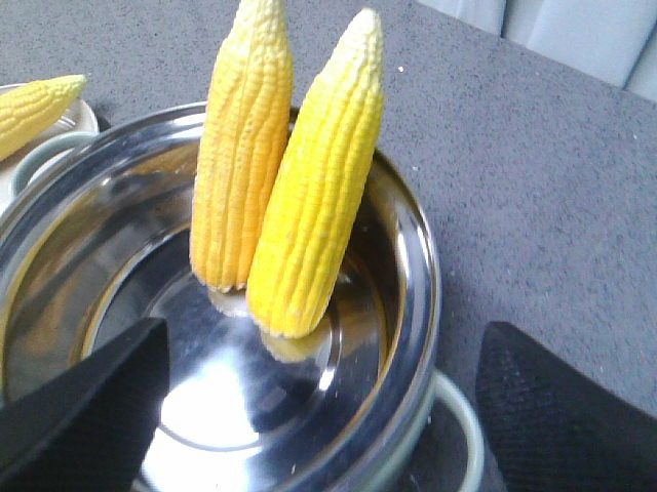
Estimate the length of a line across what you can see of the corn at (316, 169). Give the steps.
Physical size ≈ 4.4 cm
Edges: (283, 160), (363, 184)
Size in pixels = sqrt((363 - 283)^2 + (184 - 160)^2) = 84 px
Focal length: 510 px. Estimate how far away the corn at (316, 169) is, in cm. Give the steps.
Distance from the camera = focal length * physical size / size in pixels = 510 * 4.4 / 84 = 26.7 cm
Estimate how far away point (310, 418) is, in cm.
30.2
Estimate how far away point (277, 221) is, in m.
0.271
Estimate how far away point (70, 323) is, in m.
0.294
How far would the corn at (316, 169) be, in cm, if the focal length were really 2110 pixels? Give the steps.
Distance from the camera = focal length * physical size / size in pixels = 2110 * 4.4 / 84 = 110.5 cm
